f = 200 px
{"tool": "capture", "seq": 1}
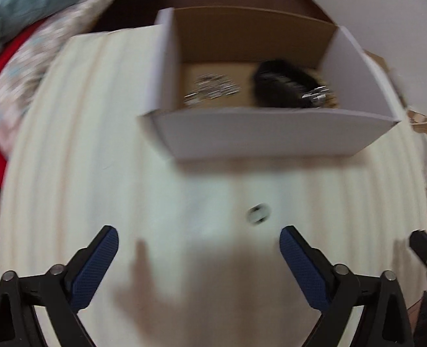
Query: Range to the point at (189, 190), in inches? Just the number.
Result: 6.2
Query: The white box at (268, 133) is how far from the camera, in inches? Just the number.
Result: 4.9
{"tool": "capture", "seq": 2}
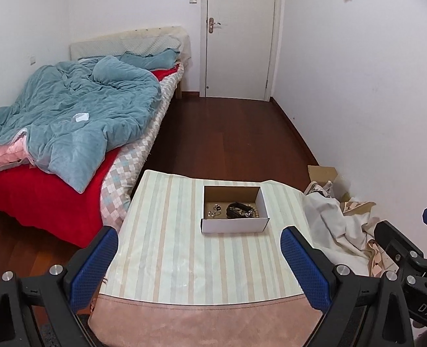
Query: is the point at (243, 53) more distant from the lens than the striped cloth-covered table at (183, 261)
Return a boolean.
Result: true
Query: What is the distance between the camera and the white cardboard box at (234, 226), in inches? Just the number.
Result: 20.9
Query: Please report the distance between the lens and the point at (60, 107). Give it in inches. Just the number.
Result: 36.4
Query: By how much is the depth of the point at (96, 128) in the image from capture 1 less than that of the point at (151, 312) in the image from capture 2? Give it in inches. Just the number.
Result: 7.7
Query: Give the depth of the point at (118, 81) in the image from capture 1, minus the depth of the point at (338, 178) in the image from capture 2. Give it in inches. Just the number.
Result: -35.0
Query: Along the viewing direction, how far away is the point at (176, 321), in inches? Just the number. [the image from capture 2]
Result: 14.2
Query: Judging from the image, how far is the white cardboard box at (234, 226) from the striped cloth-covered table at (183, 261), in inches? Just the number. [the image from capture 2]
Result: 6.5
